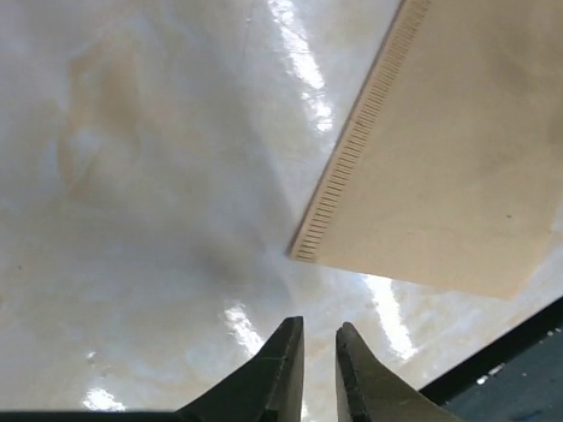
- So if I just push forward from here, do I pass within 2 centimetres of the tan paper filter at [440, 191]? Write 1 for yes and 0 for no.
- 0
